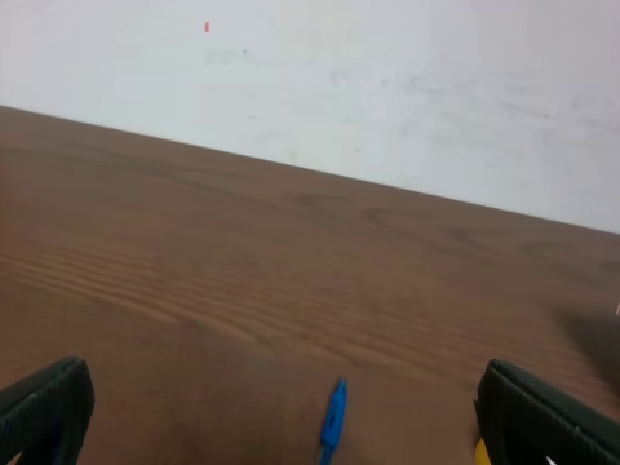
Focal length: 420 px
* **finger alignment to the blue pen:** Right by 3.3 cm / down by 15.7 cm
* **forward distance from the jaw tips along the tool axis to the blue pen:** 11.5 cm
